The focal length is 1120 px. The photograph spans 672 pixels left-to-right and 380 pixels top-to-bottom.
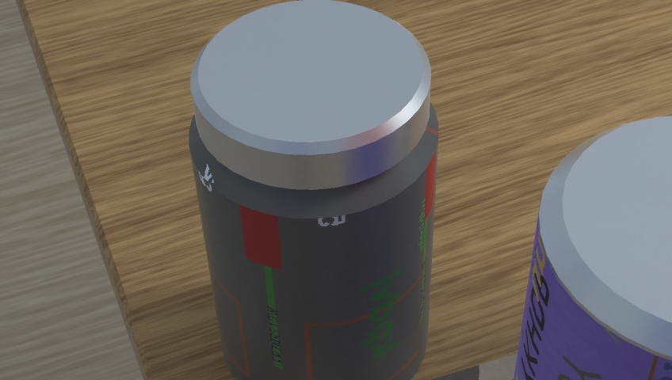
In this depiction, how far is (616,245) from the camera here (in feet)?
0.686

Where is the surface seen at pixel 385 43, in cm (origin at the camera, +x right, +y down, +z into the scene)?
(1.2, -3.6, 27.4)

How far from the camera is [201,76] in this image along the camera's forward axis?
0.267 metres

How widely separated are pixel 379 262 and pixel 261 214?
1.35 inches

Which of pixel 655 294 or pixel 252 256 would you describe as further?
pixel 252 256

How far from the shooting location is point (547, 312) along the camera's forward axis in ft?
0.719

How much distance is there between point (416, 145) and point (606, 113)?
173 millimetres

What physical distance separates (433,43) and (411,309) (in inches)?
6.84

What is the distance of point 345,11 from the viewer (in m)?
0.284

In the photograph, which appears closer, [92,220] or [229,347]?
[229,347]

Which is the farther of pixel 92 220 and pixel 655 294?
pixel 92 220

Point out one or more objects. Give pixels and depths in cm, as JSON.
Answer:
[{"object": "jar", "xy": [317, 191], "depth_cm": 26.1}]

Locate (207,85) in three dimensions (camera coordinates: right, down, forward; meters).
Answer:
(-0.030, -0.025, 0.264)

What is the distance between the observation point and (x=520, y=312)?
1.159 ft

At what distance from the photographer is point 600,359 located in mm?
208

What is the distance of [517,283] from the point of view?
1.187ft

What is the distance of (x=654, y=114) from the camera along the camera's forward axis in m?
0.417

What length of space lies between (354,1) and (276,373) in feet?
0.690
